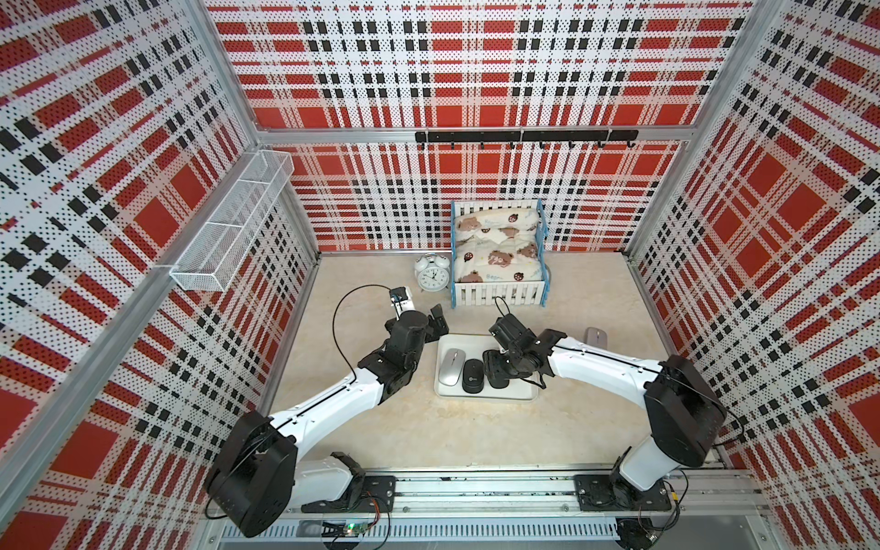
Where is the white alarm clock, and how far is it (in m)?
(433, 272), 1.063 m
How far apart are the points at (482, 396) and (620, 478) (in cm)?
36.2
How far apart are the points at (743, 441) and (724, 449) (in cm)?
7.3
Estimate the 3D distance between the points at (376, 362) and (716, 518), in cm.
81.6
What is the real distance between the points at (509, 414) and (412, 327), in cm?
41.9
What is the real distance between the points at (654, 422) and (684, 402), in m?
0.065
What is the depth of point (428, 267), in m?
1.040
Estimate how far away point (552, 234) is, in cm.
123.8
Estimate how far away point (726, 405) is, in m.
0.846
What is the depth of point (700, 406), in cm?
47.4
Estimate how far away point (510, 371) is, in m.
0.760
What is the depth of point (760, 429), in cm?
75.1
